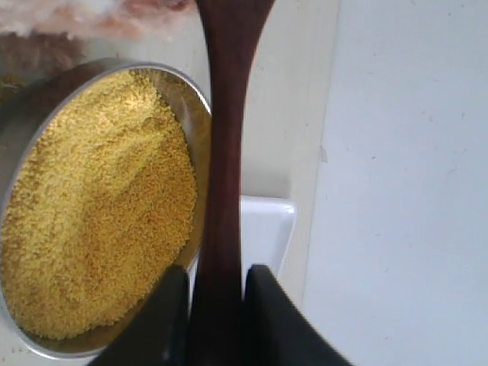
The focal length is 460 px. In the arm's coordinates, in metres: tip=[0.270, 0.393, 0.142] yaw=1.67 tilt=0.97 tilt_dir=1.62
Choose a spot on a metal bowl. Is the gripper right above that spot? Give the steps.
Metal bowl: pixel (14, 128)
Where the gripper would land: (4, 204)
Offset right in the image: about 0.012 m
Offset up in the image: about 0.023 m
Image right, in the arm's axes = (cos(yaw), sin(yaw)) = (cos(1.67), sin(1.67)) = (-0.099, 0.995)
Image up, in the arm's axes = (-sin(yaw), cos(yaw)) = (-0.995, -0.099)
Move = offset right * image right + offset up * image up = 0.012 * (-0.099, 0.995) + 0.023 * (-0.995, -0.099) = (-0.024, 0.010) m
Goal = tip + move = (0.270, 0.393) + (-0.024, 0.010) = (0.246, 0.403) m
Distance to move = sqrt((-0.024)^2 + 0.010^2) = 0.026 m
Lined up (within 0.02 m)? 0.026 >= 0.02, so no
